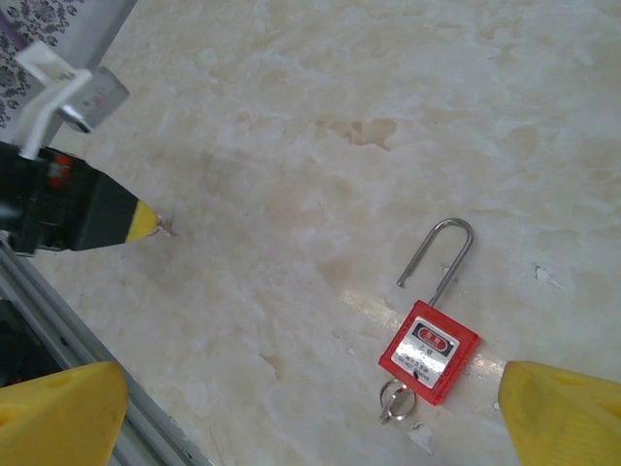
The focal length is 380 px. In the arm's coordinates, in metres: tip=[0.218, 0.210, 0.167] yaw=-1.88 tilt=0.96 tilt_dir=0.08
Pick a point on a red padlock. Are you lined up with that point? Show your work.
Red padlock: at (432, 347)
Going straight down, the gripper lands at: (432, 392)
Error right in the picture ≈ 0.002 m
Error up in the picture ≈ 0.024 m
Picture right, in the arm's axes = (cos(yaw), sin(yaw)) = (cos(-1.88), sin(-1.88)) = (-0.304, -0.953)
Picture up, in the arm's axes = (-sin(yaw), cos(yaw)) = (0.953, -0.304)
Move = error right · picture right + error up · picture up = 0.002 · (-0.304, -0.953) + 0.024 · (0.953, -0.304) = (0.022, -0.009) m
New position = tip + move = (0.218, 0.210) + (0.022, -0.009) = (0.240, 0.201) m
Length of the move = √(0.022² + (-0.009)²) = 0.024 m
Lined up (within 0.02 m)? 0.024 ≥ 0.02, so no
